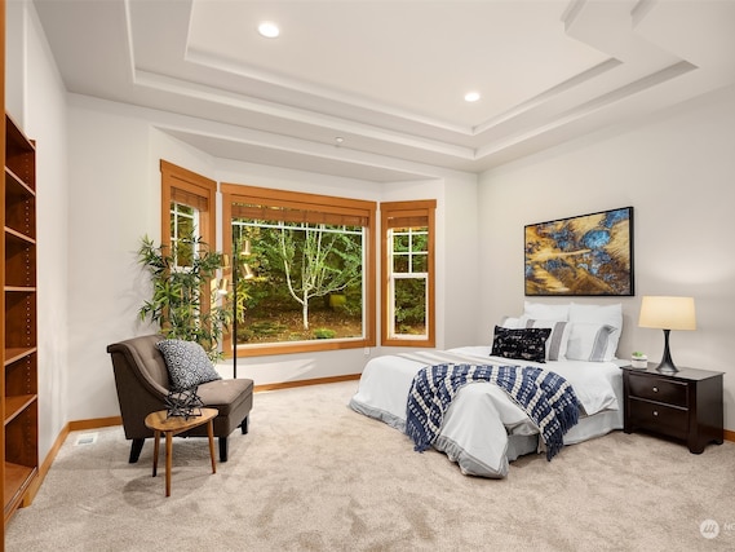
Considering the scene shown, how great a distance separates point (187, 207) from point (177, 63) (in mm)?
1679

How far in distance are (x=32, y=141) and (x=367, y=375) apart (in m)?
3.13

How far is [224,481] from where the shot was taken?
9.23 feet

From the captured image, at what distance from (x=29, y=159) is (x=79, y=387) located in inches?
82.6

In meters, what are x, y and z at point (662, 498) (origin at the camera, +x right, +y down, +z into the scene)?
(1.67, 1.26, 2.50)

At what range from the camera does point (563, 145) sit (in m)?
4.92

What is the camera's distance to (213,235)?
504 centimetres

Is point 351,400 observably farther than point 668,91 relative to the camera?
Yes

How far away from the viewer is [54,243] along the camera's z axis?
336cm

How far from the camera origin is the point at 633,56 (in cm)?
326

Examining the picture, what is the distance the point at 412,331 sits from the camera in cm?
628

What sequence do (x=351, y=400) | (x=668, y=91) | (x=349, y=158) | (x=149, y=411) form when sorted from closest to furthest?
(x=149, y=411) < (x=668, y=91) < (x=351, y=400) < (x=349, y=158)

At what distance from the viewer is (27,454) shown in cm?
250

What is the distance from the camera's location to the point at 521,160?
5.48 meters

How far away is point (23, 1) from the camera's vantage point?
8.44 feet

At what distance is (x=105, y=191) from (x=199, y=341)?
157 centimetres

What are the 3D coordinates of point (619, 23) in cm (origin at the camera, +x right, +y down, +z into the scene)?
(162, -161, 284)

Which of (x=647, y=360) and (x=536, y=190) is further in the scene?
(x=536, y=190)

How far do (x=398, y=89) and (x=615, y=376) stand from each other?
3.16 m

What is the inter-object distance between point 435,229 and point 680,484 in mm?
3921

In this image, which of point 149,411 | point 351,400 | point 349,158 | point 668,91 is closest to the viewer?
point 149,411

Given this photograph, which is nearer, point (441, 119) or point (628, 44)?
point (628, 44)

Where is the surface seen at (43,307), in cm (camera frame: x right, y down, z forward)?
(-212, 20, 303)
